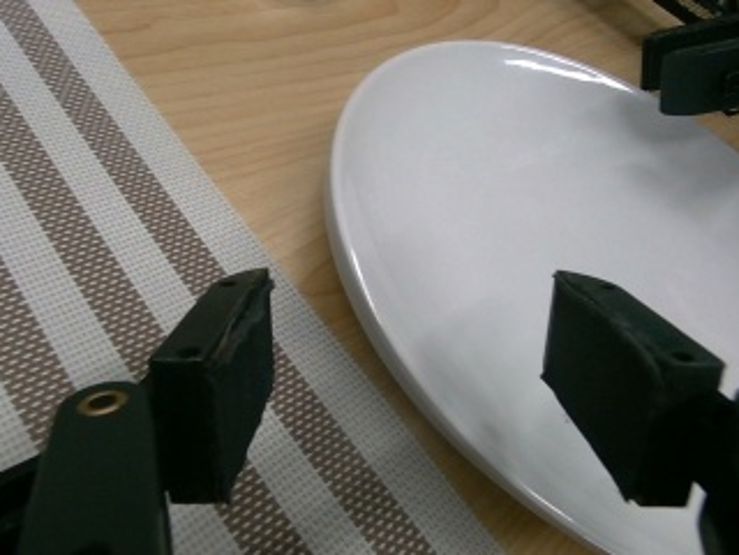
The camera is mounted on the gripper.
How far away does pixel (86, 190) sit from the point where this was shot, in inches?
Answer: 5.5 in
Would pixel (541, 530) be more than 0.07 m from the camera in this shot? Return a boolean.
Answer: True
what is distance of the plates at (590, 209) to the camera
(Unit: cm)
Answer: 20.0 cm
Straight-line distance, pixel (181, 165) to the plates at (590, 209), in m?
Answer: 0.153 m
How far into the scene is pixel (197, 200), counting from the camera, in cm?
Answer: 15.1 cm
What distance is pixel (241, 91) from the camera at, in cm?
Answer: 18.6 cm
